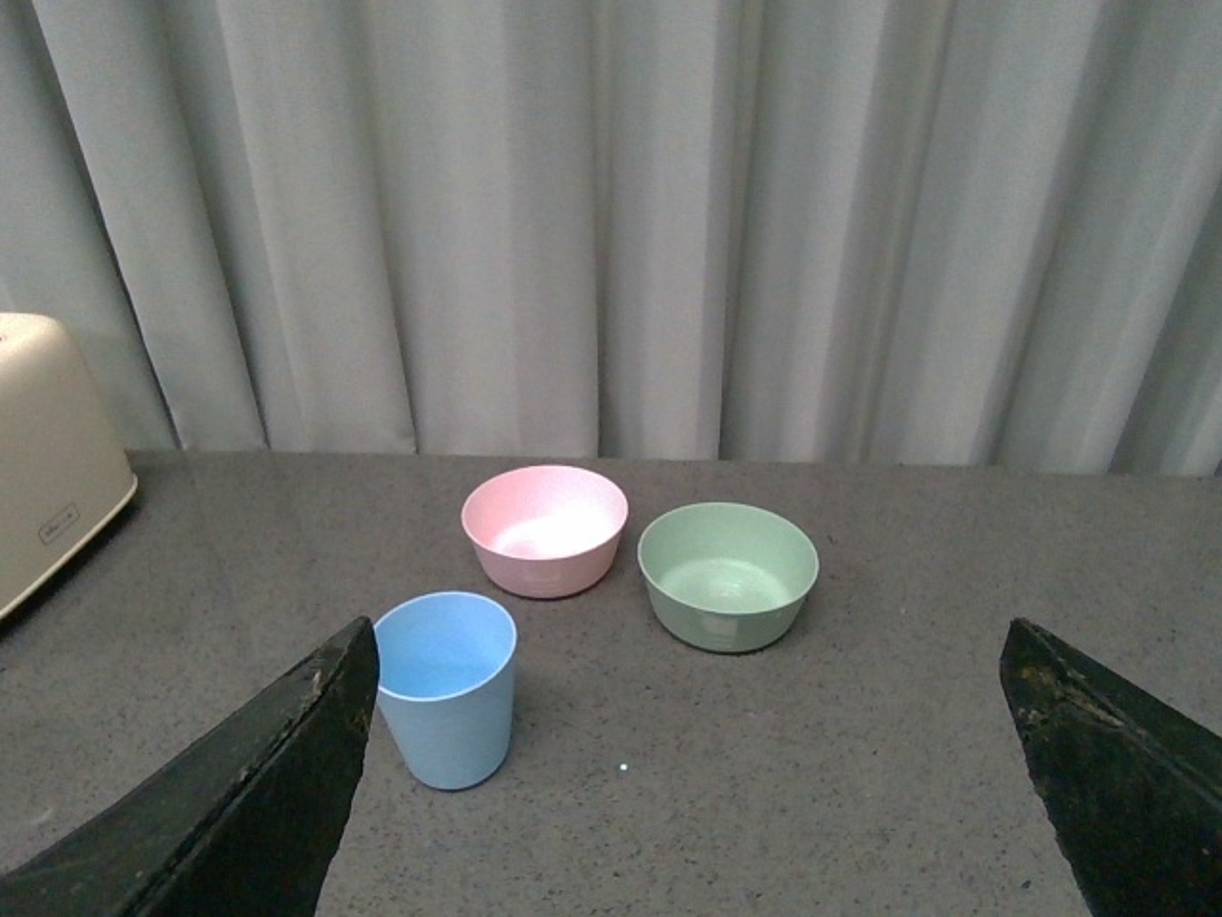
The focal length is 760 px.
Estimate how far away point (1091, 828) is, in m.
0.083
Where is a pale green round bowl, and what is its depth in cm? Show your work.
Pixel: (728, 572)
Opposite edges: (644, 577), (816, 577)
Size in the image = 816 - 644 = 172 px
Actual size ≈ 11.4 cm
Distance = focal length * actual size / size in the image = 760 * 11.4 / 172 = 50.4 cm
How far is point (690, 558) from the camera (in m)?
0.553
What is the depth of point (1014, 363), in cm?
67.3
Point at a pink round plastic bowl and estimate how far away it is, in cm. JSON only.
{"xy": [543, 528], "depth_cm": 60.1}
